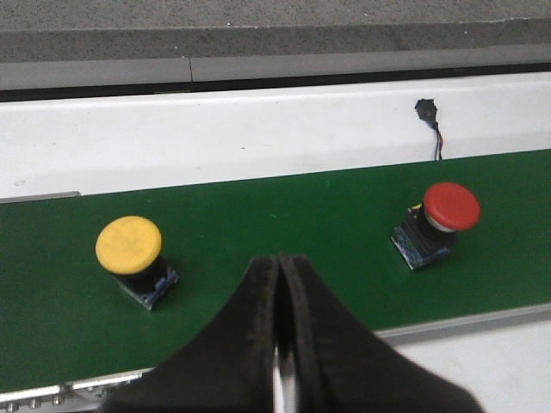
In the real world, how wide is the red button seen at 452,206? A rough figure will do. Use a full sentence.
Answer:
The breadth of the red button seen at 452,206 is about 4 cm.
